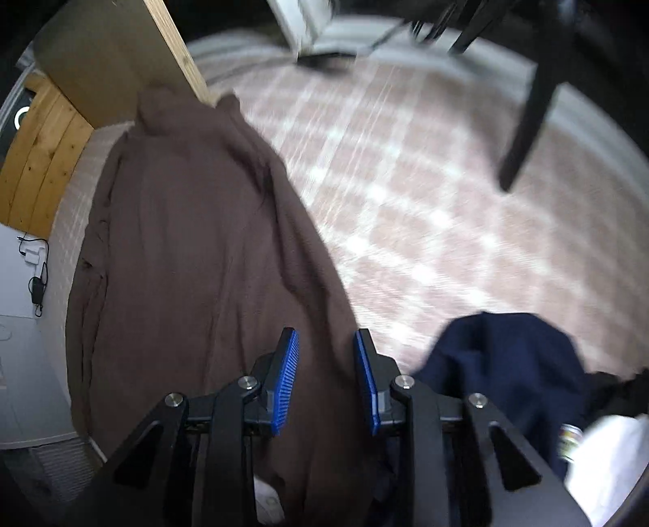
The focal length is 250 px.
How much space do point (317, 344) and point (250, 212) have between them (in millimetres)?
107

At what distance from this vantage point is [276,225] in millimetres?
171

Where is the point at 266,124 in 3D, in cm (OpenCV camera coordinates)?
(-5.4, -13.7, 20.0)

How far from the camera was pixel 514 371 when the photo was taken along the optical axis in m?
0.110

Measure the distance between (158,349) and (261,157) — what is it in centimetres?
17.6

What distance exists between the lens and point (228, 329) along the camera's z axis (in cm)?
16.1

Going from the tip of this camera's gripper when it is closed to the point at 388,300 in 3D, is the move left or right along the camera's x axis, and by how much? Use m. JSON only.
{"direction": "right", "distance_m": 0.040}

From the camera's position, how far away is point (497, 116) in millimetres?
153

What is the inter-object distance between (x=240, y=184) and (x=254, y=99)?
116mm

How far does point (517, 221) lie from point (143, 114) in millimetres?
405

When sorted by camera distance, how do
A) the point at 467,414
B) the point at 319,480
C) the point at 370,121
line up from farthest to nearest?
1. the point at 370,121
2. the point at 319,480
3. the point at 467,414

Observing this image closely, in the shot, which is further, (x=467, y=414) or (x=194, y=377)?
(x=194, y=377)

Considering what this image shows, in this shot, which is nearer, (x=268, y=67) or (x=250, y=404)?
(x=250, y=404)

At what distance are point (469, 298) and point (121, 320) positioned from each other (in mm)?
281

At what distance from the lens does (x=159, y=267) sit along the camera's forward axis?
0.565 feet

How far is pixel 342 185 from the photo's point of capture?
0.574ft

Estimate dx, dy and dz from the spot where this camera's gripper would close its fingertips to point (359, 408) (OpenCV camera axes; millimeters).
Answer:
(21, 47, 5)

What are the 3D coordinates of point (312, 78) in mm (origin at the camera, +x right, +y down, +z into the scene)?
(-12, -197, 200)

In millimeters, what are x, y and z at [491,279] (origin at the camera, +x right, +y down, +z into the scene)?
(114, 5, 143)

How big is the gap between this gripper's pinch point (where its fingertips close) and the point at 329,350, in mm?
19

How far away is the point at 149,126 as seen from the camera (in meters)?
0.202

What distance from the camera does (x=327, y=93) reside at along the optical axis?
193 mm

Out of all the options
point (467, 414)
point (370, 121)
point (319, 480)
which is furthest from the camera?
point (370, 121)

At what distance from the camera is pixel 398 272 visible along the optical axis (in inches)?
6.20

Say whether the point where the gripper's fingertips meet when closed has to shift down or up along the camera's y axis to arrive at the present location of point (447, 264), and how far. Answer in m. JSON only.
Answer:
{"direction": "up", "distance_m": 0.041}

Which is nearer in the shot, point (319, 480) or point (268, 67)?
point (319, 480)

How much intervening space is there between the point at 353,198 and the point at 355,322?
0.086 meters
